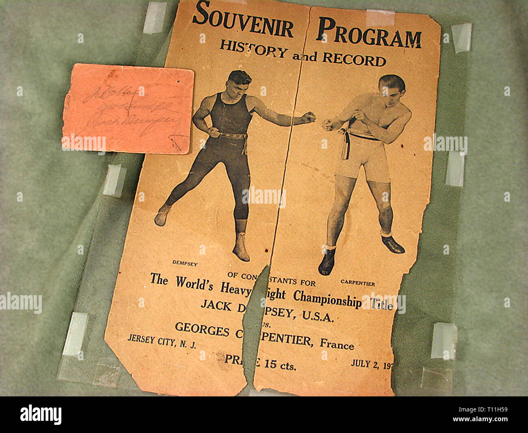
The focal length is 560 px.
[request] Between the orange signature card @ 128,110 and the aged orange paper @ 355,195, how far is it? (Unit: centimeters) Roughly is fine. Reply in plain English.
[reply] From the aged orange paper @ 355,195 to the orange signature card @ 128,110 it is 20 cm.
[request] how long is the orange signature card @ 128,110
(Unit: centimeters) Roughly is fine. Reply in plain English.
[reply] From one end to the other, the orange signature card @ 128,110 is roughly 10 cm.
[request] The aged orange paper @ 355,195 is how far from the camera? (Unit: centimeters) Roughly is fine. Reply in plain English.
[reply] The z-distance from the camera to the aged orange paper @ 355,195 is 45 cm.
